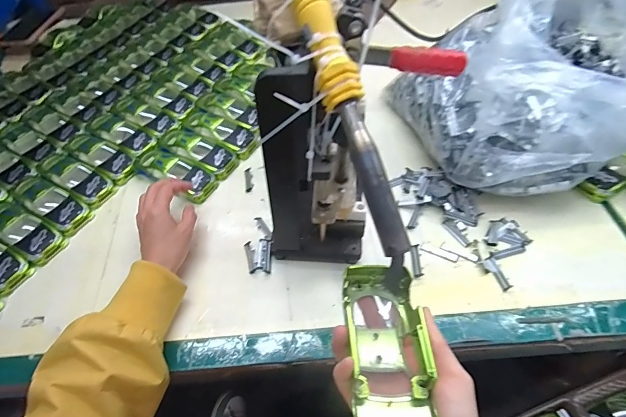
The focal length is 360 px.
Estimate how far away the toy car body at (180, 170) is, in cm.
52.6
